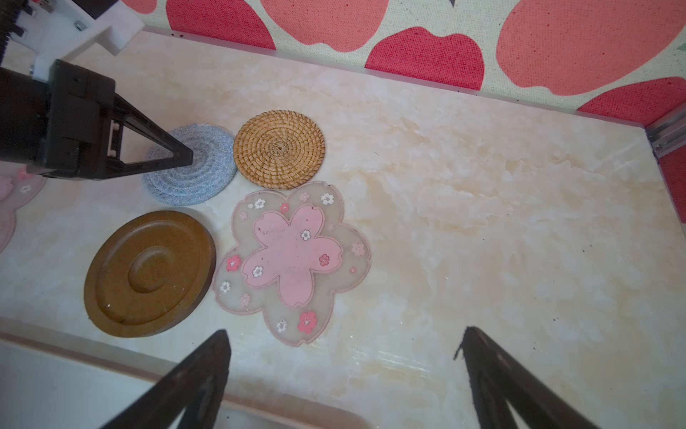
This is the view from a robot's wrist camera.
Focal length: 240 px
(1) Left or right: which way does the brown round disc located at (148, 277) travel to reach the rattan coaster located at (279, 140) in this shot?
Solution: right
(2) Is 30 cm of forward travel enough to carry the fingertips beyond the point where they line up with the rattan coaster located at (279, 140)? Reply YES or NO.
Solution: YES.
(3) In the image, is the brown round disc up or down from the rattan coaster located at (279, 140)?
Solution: down
